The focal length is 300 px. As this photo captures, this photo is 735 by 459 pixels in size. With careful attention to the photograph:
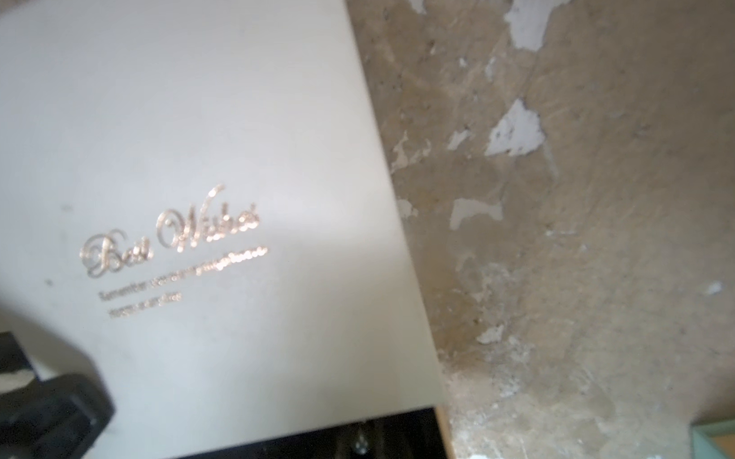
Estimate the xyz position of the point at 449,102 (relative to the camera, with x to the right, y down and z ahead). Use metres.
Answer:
(0.023, -0.033, 0.086)

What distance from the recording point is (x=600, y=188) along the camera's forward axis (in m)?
0.089

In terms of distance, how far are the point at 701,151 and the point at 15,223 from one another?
0.549ft

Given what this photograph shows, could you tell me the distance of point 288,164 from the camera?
0.056m

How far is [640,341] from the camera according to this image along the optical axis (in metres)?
0.098

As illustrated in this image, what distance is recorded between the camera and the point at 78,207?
5.9 cm

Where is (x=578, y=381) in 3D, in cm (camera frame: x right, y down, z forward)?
(7.0, 4.8, 10.2)

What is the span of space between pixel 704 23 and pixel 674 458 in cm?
12.8

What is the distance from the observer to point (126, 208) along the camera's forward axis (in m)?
0.059

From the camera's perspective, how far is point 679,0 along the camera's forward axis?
7.9 cm

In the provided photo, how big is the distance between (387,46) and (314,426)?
3.60 inches

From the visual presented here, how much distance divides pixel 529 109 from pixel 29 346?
0.445ft

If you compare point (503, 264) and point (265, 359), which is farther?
point (503, 264)

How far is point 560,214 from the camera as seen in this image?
0.299 feet

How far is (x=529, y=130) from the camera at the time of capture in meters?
0.087

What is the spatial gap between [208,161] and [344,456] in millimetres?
68

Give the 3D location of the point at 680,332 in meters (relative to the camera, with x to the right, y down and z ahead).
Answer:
(0.098, 0.030, 0.097)

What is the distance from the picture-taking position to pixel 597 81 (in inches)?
3.29

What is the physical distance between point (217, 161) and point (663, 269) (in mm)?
125

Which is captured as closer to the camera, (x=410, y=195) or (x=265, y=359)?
(x=265, y=359)

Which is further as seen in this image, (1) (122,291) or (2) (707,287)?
(2) (707,287)
